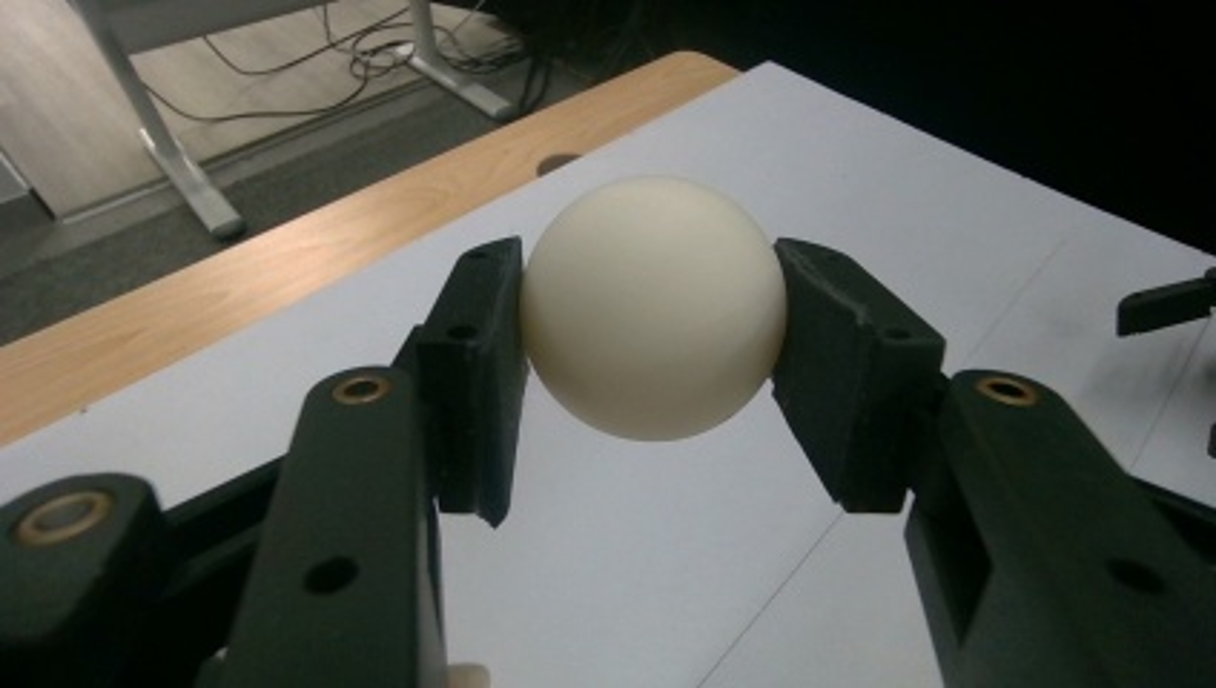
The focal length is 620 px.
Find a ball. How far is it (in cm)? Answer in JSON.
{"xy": [655, 308], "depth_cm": 9.7}
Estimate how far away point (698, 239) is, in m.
0.10
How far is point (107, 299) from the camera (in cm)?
124.4
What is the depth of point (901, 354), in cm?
8.0
